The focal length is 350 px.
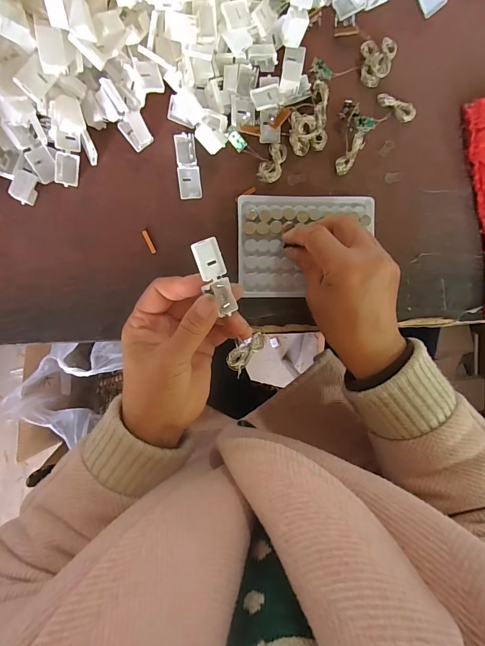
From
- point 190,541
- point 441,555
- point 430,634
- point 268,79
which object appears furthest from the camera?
point 268,79

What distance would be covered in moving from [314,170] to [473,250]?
17.8 centimetres

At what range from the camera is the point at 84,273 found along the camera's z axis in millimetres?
323

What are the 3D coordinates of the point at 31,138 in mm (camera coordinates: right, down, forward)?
(-181, -159, 296)

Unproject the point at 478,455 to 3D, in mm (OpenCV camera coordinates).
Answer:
(184, 103, 270)

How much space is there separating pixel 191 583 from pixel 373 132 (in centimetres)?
38.3

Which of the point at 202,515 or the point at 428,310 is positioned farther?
the point at 428,310

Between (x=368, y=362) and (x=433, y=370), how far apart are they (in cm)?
5.3

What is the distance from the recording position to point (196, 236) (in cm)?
32.7

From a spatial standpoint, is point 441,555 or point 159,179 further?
point 159,179

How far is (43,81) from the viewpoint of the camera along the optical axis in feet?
0.842

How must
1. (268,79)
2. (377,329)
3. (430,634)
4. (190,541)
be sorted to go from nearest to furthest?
(430,634) → (190,541) → (377,329) → (268,79)

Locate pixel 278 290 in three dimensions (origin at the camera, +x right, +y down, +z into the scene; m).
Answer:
(0.034, -0.031, 0.329)

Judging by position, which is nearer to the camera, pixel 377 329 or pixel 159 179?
pixel 377 329

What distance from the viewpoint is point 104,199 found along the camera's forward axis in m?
0.319

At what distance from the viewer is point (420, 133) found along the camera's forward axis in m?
0.335

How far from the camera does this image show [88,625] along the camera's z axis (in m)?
0.177

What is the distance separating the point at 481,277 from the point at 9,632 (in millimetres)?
441

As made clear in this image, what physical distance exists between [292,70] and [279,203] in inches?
4.43

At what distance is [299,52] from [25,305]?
346mm

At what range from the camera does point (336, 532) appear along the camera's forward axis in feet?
0.592

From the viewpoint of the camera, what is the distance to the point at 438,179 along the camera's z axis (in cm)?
33.9

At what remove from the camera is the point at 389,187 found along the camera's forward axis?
0.334 meters
